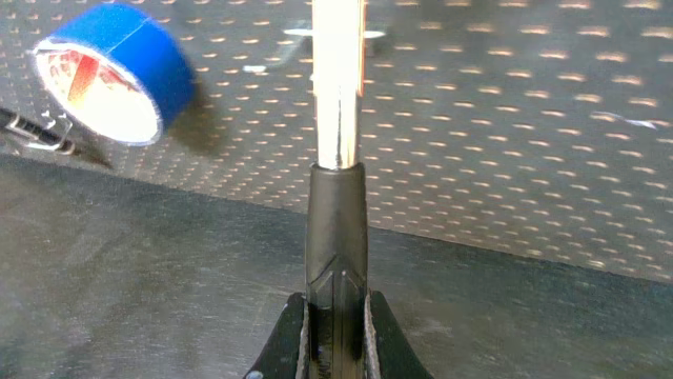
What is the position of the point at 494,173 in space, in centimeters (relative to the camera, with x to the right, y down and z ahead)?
(12.2, -1.5, 26.2)

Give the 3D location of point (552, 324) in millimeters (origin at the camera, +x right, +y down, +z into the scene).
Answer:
(196, 118, 307)

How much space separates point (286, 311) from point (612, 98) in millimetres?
211

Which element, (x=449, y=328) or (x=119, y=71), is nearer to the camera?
(x=119, y=71)

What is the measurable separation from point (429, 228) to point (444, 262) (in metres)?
0.04

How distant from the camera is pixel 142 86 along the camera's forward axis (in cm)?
23.1

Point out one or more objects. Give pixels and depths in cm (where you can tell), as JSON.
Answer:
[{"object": "blue tape roll", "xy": [110, 79]}, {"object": "hammer", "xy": [338, 263], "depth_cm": 8.4}]

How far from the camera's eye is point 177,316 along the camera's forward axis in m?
0.37

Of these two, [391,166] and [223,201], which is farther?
[223,201]

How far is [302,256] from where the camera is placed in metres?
0.38

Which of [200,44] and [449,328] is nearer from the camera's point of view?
[200,44]

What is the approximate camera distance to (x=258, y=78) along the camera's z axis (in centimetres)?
25.7

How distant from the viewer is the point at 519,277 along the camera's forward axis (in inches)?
13.08

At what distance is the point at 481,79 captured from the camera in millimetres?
203

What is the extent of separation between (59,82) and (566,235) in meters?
0.42

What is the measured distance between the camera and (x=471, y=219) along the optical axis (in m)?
0.32

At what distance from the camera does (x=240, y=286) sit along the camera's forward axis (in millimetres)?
379

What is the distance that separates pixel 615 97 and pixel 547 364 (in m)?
0.23
